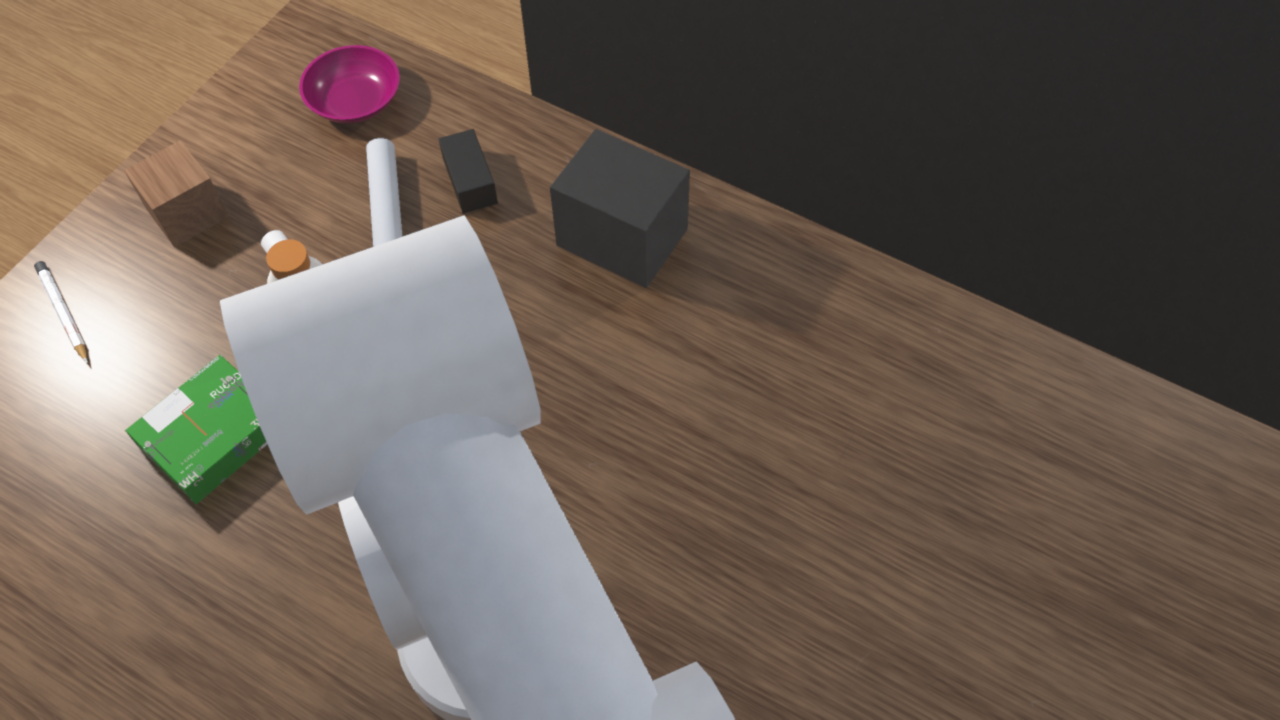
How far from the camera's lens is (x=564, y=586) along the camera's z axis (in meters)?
0.47

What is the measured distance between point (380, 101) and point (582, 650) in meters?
0.78

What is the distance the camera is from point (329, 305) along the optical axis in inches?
17.86

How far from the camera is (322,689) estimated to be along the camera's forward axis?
33.37 inches

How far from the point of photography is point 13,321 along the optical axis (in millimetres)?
1007

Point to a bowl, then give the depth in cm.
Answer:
[349,83], 113.4 cm

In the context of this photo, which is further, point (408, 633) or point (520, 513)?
point (408, 633)

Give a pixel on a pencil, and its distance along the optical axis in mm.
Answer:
[60,309], 1002 mm

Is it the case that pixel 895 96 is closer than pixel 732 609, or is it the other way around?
pixel 732 609

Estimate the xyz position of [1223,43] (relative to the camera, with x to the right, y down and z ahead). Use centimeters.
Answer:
(54.3, -29.4, 112.6)

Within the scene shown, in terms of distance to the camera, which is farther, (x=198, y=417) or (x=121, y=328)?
(x=121, y=328)

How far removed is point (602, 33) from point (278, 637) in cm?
98.0

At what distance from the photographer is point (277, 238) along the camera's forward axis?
1.02 m

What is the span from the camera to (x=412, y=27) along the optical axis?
81.90 inches

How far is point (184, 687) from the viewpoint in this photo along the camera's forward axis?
0.85 meters

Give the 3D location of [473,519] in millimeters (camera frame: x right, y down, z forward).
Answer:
(-63, 60, 458)

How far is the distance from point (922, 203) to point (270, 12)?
1225 millimetres

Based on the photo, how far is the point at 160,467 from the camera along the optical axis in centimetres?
91.7

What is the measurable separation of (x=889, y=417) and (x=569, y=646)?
1.790 feet
